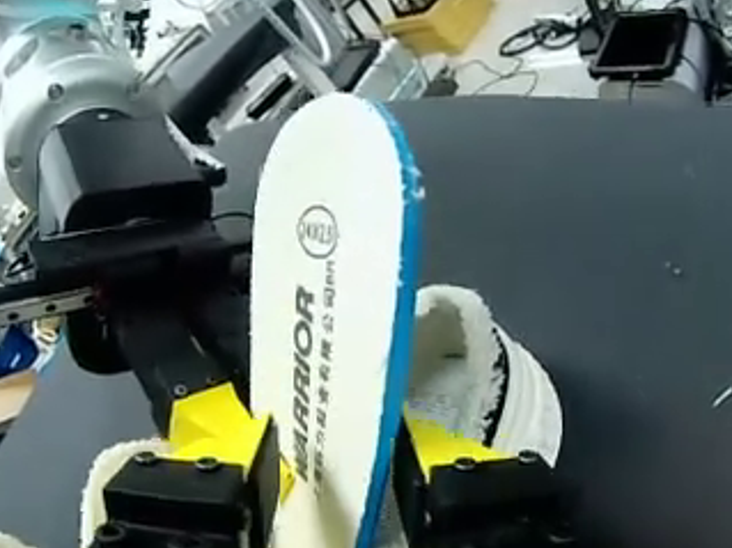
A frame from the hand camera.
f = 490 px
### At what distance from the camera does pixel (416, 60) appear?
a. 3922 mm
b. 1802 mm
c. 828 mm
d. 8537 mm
b

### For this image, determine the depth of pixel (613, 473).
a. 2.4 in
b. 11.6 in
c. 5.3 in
c

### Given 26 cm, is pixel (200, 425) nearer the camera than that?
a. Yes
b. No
a

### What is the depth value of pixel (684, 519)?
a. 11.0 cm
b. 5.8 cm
a

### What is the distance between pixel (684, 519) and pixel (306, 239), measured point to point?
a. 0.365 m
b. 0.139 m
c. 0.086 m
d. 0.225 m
b

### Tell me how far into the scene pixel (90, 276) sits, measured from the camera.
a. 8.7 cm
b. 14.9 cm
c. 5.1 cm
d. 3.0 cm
b

